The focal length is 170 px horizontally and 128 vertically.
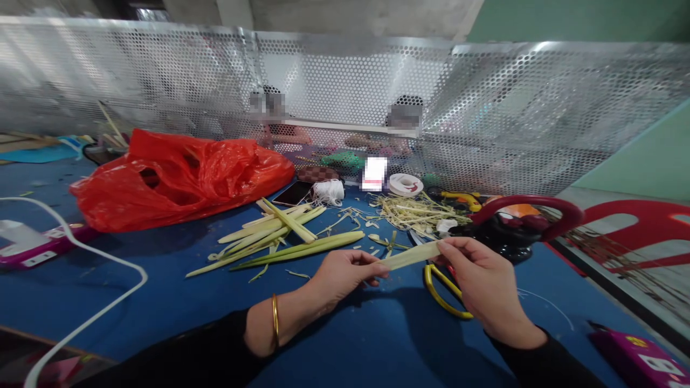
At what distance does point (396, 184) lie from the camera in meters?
0.537

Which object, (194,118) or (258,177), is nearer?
(258,177)

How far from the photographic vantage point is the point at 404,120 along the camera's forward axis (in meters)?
0.482

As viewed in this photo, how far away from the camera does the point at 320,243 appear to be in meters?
0.333

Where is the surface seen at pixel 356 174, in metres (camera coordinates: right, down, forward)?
(0.058, -0.103, 0.654)

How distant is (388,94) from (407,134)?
148 mm

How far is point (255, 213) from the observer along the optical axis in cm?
43.3

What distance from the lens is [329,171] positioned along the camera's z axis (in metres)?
0.578

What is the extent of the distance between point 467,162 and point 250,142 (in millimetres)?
619

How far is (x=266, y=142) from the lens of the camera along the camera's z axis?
0.587 meters

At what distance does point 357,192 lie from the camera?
1.913ft

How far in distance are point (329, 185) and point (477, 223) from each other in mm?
350

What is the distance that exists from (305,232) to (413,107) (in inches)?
20.32

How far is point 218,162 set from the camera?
0.303m

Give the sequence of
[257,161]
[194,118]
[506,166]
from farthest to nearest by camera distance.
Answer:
[194,118] → [506,166] → [257,161]

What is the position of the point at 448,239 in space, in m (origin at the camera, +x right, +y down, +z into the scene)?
(0.159, 0.090, 0.246)

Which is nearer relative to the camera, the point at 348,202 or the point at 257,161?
the point at 257,161

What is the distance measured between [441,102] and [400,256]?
50.8 centimetres

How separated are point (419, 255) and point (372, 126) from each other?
0.478 m

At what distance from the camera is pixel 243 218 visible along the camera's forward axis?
1.353ft

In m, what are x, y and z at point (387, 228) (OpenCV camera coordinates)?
(0.116, 0.116, 0.417)

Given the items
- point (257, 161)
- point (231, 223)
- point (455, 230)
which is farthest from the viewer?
point (257, 161)
